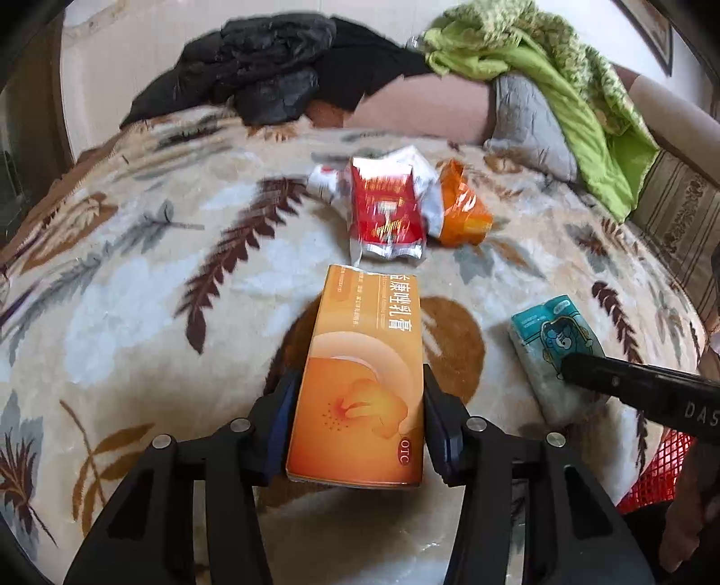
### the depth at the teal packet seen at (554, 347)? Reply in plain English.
In camera coordinates, the teal packet seen at (554, 347) has a depth of 135 millimetres.

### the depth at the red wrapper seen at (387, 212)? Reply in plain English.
In camera coordinates, the red wrapper seen at (387, 212) has a depth of 203 millimetres.

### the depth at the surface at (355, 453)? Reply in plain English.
In camera coordinates, the surface at (355, 453) has a depth of 82 millimetres.

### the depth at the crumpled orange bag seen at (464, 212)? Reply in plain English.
In camera coordinates, the crumpled orange bag seen at (464, 212) has a depth of 210 millimetres.

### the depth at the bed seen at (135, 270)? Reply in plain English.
In camera coordinates, the bed seen at (135, 270) has a depth of 159 millimetres.

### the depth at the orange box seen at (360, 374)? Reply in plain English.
In camera coordinates, the orange box seen at (360, 374) has a depth of 102 millimetres.

